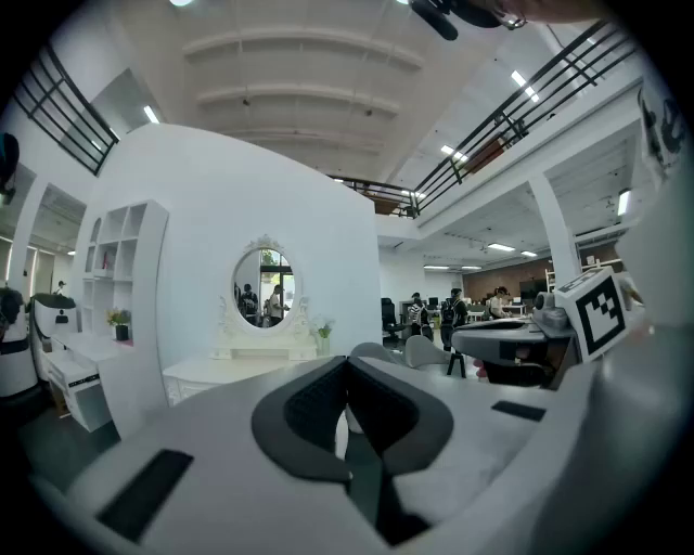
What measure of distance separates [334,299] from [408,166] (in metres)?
4.379

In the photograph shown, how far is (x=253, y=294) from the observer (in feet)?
3.593

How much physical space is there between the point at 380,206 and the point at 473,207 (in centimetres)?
205.4

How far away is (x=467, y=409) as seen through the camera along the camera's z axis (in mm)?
43

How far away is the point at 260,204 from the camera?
1167mm

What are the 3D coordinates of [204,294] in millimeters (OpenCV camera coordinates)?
(-1043, 128, 967)

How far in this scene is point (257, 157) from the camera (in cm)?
122.9

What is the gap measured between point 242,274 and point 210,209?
62.7 centimetres

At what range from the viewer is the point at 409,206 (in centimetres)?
377.5

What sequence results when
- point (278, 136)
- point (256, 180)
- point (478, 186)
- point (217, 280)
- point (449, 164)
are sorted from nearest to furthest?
point (217, 280) → point (256, 180) → point (478, 186) → point (449, 164) → point (278, 136)

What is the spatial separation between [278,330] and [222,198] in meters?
1.152

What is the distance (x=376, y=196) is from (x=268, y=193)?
10.112 ft

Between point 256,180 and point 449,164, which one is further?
point 449,164

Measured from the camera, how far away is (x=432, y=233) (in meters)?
3.506

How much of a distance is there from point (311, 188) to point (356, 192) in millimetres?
420

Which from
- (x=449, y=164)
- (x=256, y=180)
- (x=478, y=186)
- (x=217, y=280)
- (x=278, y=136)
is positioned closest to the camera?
(x=217, y=280)

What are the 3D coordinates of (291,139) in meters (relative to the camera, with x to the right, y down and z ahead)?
(-1.764, -4.296, 4.070)

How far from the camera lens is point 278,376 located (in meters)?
0.076

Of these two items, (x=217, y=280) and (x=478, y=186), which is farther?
(x=478, y=186)

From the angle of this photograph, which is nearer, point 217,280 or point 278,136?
point 217,280

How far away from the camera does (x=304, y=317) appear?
111.6 centimetres

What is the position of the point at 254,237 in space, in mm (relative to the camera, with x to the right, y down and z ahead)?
(-701, -293, 1117)

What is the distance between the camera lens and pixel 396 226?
3.669 m
